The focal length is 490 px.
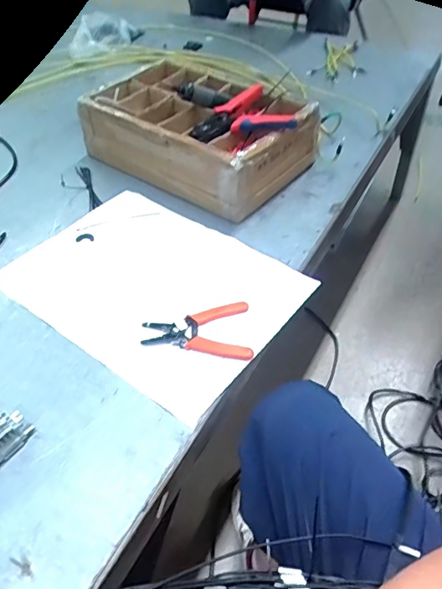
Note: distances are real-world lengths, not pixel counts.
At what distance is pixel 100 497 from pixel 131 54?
4.432 feet

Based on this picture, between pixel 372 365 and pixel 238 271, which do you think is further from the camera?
pixel 372 365

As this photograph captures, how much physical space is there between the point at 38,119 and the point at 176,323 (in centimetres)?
81.2

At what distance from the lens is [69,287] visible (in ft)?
2.489

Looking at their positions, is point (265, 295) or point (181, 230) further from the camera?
point (181, 230)

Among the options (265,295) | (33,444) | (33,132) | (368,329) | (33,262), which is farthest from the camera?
(368,329)

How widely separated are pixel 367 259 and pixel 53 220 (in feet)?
3.190

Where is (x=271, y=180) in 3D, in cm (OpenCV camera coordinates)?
(9.2, -20.7, 88.5)

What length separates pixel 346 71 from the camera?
1.276 meters

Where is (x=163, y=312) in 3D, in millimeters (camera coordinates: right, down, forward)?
(-82, 26, 703)

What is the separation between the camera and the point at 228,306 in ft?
2.351

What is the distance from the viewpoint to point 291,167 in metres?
0.930

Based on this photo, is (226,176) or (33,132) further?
(33,132)

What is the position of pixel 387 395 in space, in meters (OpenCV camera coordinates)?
(0.388, 0.237, 1.132)

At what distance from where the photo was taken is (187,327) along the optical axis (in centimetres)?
67.9

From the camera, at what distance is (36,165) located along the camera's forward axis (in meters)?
1.033

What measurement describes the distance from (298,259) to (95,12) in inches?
50.41

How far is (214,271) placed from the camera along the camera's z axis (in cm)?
77.3

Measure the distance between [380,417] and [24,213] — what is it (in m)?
0.869

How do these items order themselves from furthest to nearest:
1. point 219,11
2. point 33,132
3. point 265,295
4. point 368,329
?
1. point 219,11
2. point 368,329
3. point 33,132
4. point 265,295

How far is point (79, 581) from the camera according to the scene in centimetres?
46.7

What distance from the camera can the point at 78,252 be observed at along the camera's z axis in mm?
826

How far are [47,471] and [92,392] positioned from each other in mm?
110
